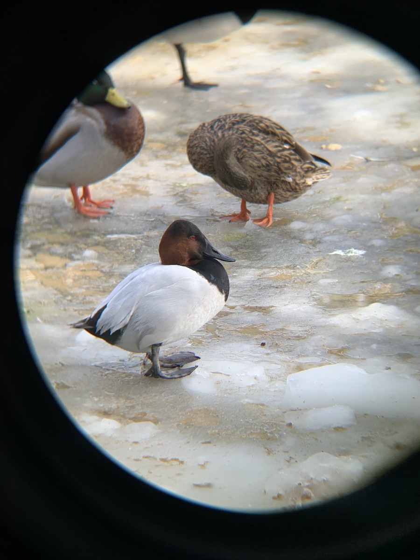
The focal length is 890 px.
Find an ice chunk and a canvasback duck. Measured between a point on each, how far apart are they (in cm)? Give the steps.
Ice chunk: pixel (314, 479), depth ≈ 166.9 cm
Canvasback duck: pixel (164, 300), depth ≈ 188.8 cm
Gap across the image ≈ 44.1 cm
Depth gap = 188.8 − 166.9 = 21.9 cm
Straight-line distance = √(gap across the image² + depth gap²) = √(44.1² + 21.9²) = 49.2 cm
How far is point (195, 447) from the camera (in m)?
1.753
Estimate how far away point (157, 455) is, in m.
1.735
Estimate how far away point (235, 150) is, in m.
2.567
